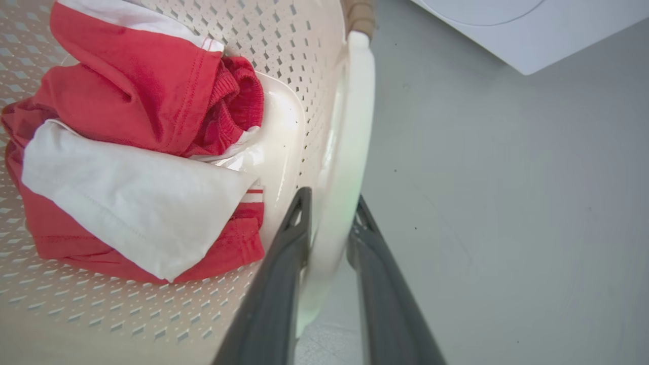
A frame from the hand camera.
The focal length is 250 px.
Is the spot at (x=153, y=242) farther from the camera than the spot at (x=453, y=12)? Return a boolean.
false

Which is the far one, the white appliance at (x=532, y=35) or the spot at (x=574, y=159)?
spot at (x=574, y=159)

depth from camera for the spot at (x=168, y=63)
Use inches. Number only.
7.7

